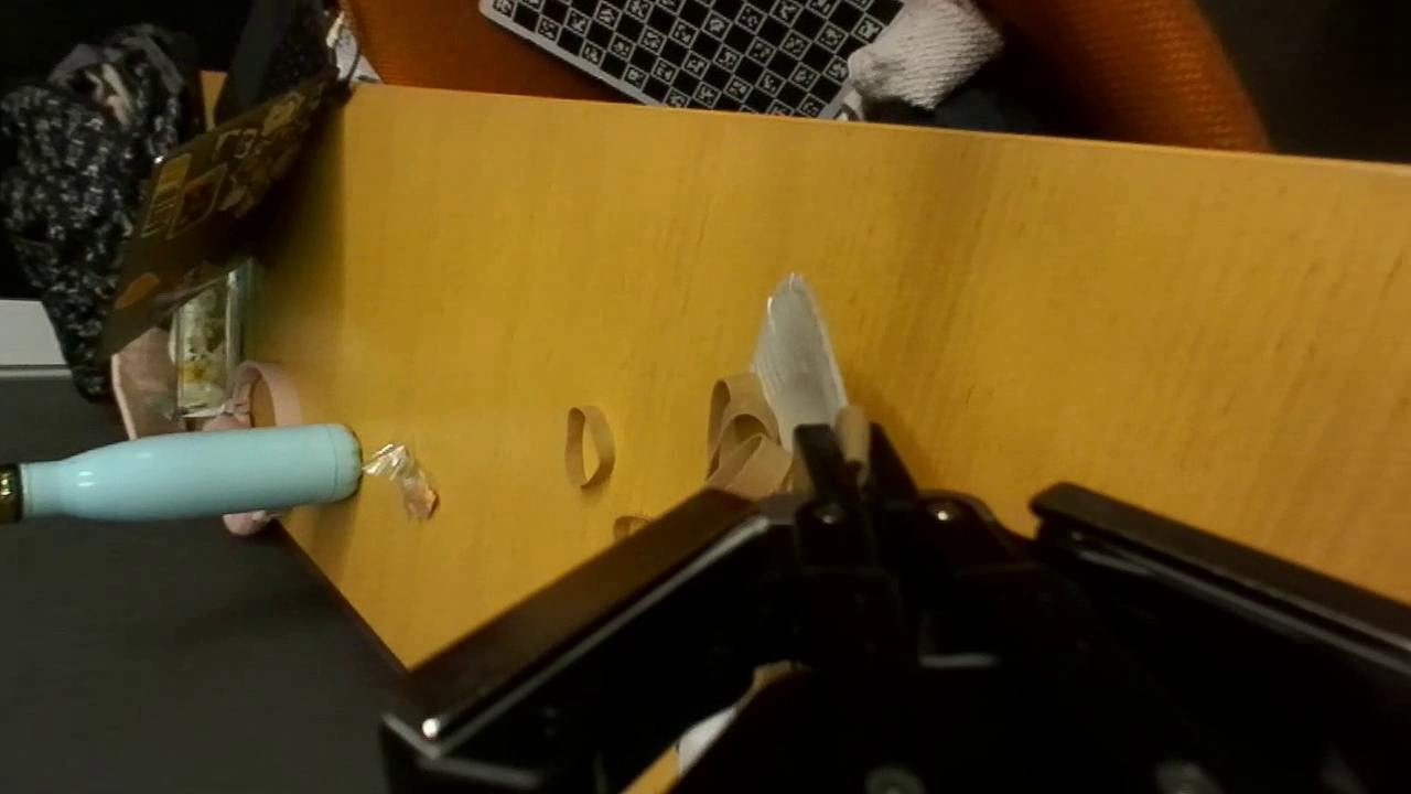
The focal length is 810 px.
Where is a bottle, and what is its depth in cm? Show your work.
Position in the image: (183, 475)
Edge pixels: (175, 433), (182, 517)
Apparent size = √((182 − 175)² + (517 − 433)²) = 84 px
Actual size ≈ 6.5 cm
Depth = focal length × actual size / apparent size = 810 × 6.5 / 84 = 62.7 cm
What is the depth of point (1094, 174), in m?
0.282
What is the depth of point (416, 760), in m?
0.082
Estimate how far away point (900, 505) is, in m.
0.133
